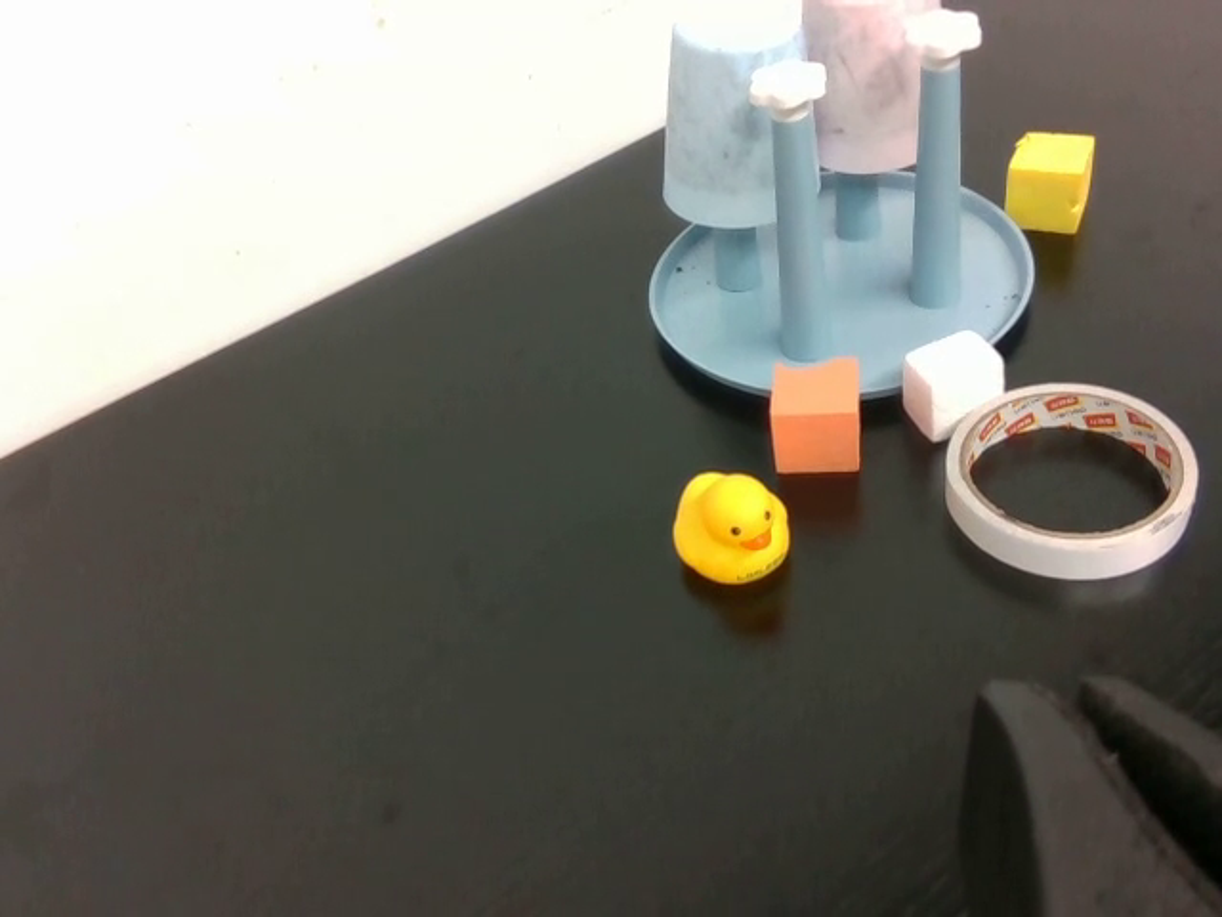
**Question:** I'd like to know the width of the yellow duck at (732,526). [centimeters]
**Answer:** Approximately 4.9 centimeters.

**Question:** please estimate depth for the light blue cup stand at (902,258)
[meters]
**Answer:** Approximately 0.653 meters.

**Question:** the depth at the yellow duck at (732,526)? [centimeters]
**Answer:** Approximately 48.1 centimeters.

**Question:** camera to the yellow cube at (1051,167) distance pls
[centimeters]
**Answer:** Approximately 63.2 centimeters.

